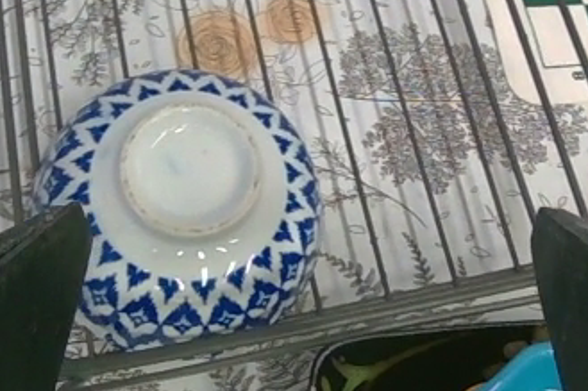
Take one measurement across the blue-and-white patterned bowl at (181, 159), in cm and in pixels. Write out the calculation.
Actual span: about 9.7 cm
Opposite edges: (151, 74), (205, 335)
Span in pixels = sqrt((205 - 151)^2 + (335 - 74)^2) = 267 px
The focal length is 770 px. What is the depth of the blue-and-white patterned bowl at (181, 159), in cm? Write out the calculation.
Distance from the camera = focal length * actual span / span in pixels = 770 * 9.7 / 267 = 28.0 cm
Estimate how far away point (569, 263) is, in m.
0.128
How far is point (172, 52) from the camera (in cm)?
36.6
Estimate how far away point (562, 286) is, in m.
0.130
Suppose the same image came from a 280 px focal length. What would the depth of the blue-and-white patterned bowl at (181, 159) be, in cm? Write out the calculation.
Distance from the camera = focal length * actual span / span in pixels = 280 * 9.7 / 267 = 10.2 cm
